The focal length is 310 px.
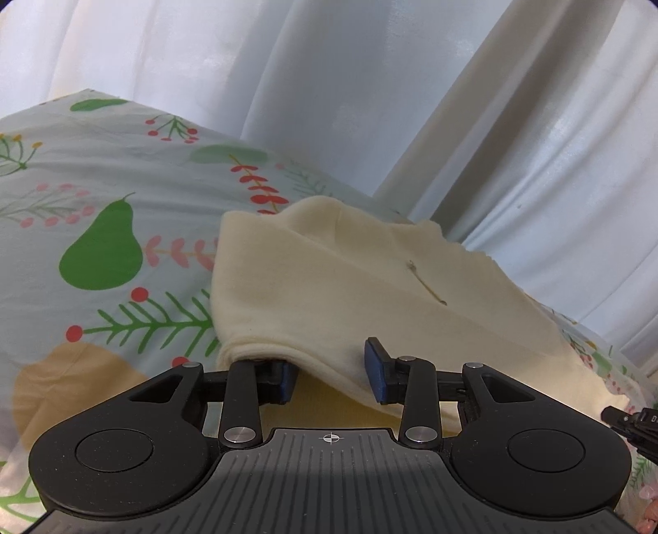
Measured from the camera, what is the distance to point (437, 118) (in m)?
0.293

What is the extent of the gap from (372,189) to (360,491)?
1.169 feet

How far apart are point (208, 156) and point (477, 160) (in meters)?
0.306

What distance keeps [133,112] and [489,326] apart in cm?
46.0

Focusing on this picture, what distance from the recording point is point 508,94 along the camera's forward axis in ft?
0.865

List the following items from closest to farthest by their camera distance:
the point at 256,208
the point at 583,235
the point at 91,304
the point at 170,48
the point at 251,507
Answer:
the point at 251,507 → the point at 91,304 → the point at 256,208 → the point at 170,48 → the point at 583,235

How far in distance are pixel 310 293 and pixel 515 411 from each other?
12.6 cm

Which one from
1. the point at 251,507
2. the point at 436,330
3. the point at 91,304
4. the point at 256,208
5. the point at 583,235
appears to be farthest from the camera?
the point at 583,235

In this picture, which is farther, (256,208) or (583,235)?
(583,235)

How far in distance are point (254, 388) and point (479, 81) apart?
34.6 centimetres

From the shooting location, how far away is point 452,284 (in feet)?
0.929

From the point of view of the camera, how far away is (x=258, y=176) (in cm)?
28.0

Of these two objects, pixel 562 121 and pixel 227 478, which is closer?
pixel 227 478

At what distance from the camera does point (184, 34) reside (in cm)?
26.4

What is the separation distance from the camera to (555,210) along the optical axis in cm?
34.2

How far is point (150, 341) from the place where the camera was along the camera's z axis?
0.135 m

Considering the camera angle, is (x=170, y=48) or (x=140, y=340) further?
(x=170, y=48)

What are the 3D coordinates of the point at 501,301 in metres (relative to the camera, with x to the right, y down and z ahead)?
(0.189, 0.033, 0.304)

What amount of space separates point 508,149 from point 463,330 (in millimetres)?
251

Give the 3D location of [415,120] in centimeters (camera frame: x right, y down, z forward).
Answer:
(9.4, -16.7, 30.2)

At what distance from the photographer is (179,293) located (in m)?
0.163

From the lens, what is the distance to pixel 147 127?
0.864 ft

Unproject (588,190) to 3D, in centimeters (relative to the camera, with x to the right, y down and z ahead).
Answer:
(36.1, -11.4, 30.7)
